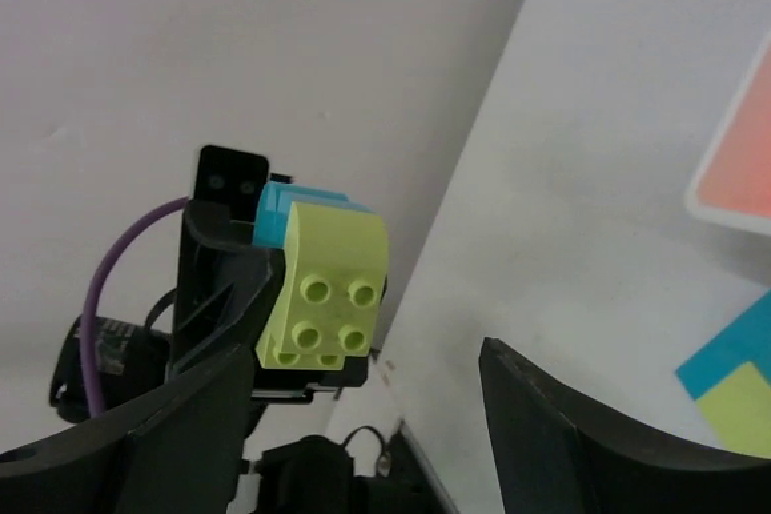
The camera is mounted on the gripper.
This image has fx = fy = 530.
Q: From the wrist camera's view, on which side of the gripper, left or right, could another object sit without sharing the yellow-green block at (757, 420)'s side?
A: left
Q: Taking the top-left corner as the origin, which would have the maximum y pixel coordinate, the yellow-green lego at (321, 322) or the yellow-green block at (757, 420)?
A: the yellow-green block
Q: Which of the yellow-green block at (757, 420) or the yellow-green lego at (321, 322) has the larger y coordinate if y increases upward in the image?
A: the yellow-green lego
Q: If a hand at the photo's centre reaches for the blue lego at (753, 338), does it go right or left?
A: right
Q: After spinning the image half a turn, is the yellow-green block at (757, 420) on the right-hand side?
A: no
Q: Horizontally speaking, is the yellow-green lego at (321, 322) between the blue lego at (753, 338) and the left edge of the image?
A: yes
